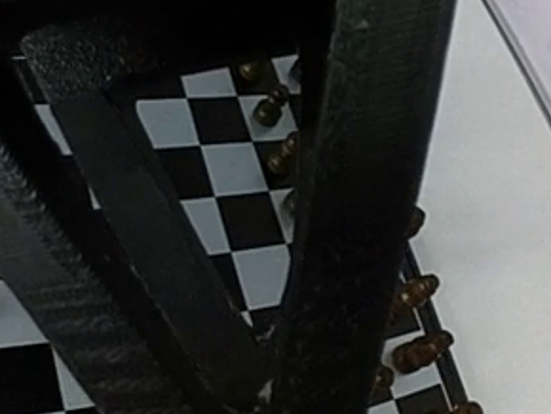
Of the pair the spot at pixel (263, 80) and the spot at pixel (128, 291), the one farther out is the spot at pixel (263, 80).
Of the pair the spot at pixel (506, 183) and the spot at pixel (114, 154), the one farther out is the spot at pixel (506, 183).
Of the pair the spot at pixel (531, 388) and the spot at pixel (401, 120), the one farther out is the spot at pixel (531, 388).
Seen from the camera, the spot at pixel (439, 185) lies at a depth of 428 mm.
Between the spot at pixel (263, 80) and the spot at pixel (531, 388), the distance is 256 mm.
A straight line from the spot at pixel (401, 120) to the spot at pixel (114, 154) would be 61 mm long.
